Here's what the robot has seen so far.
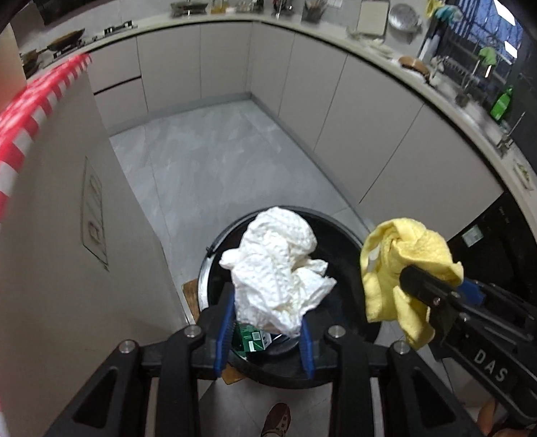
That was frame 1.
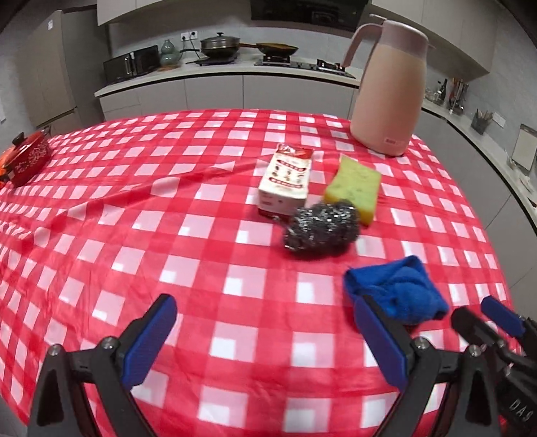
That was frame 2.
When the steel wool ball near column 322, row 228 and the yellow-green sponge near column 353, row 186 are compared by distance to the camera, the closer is the steel wool ball.
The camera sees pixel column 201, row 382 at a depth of 4.9 inches.
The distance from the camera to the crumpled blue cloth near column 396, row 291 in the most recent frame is 5.8 inches.
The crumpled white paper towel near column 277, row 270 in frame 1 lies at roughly 3.6 inches from the camera.
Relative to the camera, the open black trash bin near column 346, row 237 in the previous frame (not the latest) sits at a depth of 12.1 inches.
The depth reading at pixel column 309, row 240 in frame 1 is 4.1 inches.
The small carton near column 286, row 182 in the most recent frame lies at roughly 9.2 inches from the camera.
